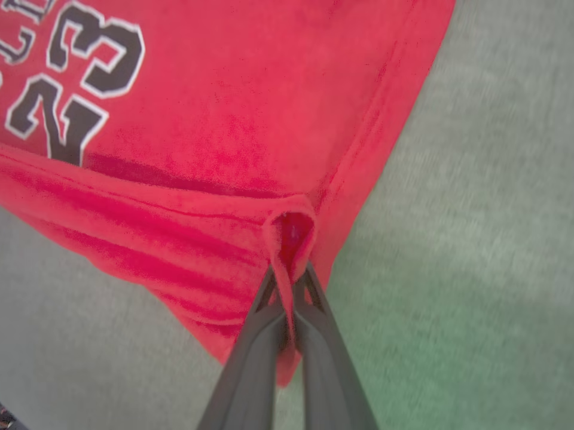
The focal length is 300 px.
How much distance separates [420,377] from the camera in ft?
0.39

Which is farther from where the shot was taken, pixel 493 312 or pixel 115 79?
pixel 115 79

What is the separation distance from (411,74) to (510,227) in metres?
0.07

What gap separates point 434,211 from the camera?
0.404 feet

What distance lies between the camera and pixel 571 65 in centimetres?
12.2

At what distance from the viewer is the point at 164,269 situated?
13.5cm

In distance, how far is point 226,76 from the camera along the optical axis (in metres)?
0.14

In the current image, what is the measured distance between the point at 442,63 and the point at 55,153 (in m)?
0.20

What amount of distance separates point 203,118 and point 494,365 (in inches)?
6.42

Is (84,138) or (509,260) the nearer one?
(509,260)

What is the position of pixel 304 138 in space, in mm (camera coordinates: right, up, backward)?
(8, 33, -128)

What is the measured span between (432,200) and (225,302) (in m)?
0.10

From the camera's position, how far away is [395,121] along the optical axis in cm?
12.1

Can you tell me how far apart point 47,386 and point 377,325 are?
0.19 m

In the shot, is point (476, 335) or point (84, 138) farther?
point (84, 138)

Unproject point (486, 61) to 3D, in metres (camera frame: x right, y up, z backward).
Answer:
(0.088, 0.068, -0.128)

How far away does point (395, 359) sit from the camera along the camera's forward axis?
0.12 meters

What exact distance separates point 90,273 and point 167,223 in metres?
0.06

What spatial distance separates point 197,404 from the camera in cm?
13.7

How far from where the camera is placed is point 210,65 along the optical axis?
0.14m

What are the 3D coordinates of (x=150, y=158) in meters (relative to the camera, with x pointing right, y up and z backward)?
(-0.068, 0.028, -0.147)
